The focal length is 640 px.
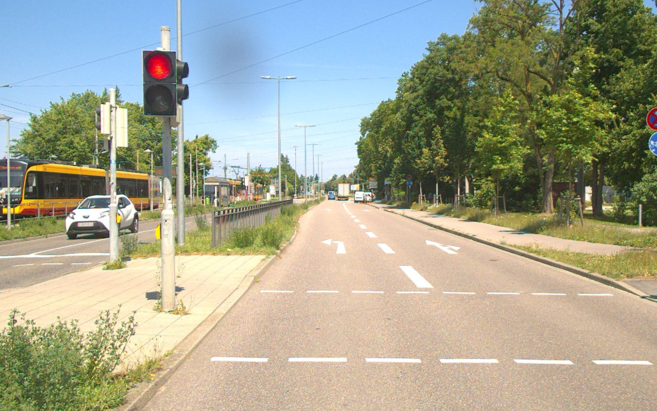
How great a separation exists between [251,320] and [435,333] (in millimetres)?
2171

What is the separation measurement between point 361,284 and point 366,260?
394 centimetres

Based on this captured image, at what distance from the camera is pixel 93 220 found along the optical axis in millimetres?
23024

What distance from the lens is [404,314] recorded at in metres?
8.15

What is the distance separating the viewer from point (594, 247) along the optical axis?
636 inches

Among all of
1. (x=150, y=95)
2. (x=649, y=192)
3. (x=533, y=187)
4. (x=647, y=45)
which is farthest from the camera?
(x=533, y=187)

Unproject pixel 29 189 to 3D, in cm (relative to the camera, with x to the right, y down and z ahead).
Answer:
(-1752, -91, 3785)

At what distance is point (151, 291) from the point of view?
9244 mm

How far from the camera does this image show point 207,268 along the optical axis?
11.9 meters

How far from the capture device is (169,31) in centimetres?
779

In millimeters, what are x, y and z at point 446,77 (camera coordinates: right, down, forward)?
(10849, -11211, 57950)

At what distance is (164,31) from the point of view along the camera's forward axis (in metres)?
7.76

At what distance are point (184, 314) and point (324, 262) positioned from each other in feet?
21.2

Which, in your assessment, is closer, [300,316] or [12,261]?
[300,316]

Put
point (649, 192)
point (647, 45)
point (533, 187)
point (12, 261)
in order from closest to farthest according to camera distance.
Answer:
point (12, 261)
point (649, 192)
point (647, 45)
point (533, 187)

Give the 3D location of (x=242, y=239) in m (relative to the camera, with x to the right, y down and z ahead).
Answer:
(-2.07, 0.78, 15.45)

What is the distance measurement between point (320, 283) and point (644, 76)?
28.7m

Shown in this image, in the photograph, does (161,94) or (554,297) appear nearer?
(161,94)

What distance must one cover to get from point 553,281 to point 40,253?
44.5 ft

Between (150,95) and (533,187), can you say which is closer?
(150,95)

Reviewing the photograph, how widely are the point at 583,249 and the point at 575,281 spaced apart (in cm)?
438

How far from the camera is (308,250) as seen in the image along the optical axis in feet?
55.6

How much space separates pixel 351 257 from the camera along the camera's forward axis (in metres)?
15.0
